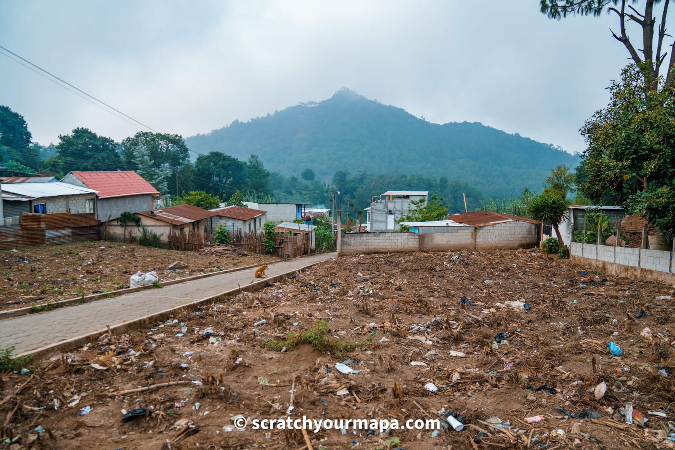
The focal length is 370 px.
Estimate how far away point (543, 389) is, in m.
4.480
